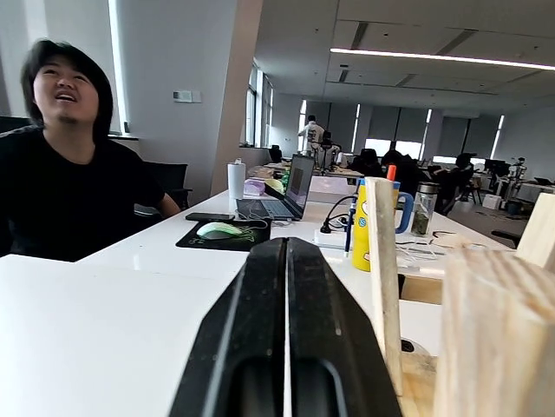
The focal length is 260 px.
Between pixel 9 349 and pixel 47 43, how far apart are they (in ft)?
2.551

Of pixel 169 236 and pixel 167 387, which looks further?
pixel 169 236

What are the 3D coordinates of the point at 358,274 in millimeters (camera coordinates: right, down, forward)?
(167, 103, 581)

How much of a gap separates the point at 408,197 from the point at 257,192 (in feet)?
3.026

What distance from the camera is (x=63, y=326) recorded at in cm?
35.4

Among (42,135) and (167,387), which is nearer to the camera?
(167,387)

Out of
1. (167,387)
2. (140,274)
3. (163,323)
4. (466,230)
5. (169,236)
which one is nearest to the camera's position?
(167,387)

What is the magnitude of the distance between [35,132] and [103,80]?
9.44 inches

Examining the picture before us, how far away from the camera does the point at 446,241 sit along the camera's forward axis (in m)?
0.851

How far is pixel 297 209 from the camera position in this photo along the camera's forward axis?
1057 millimetres

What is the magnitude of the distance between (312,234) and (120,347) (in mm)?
616

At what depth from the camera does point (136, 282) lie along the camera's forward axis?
0.478 m

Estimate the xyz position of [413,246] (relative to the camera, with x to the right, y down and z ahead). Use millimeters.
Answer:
(394, 56, 799)

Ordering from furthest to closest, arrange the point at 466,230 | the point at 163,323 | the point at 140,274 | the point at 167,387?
the point at 466,230 → the point at 140,274 → the point at 163,323 → the point at 167,387

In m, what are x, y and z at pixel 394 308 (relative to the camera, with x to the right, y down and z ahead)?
(0.084, 0.061, 0.199)

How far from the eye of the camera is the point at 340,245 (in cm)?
72.7

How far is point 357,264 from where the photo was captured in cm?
60.9

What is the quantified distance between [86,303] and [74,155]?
584 millimetres

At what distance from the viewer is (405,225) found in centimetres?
62.2

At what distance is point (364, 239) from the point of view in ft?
1.929

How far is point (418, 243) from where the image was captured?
833 millimetres

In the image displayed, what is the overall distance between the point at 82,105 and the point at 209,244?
1.740 ft
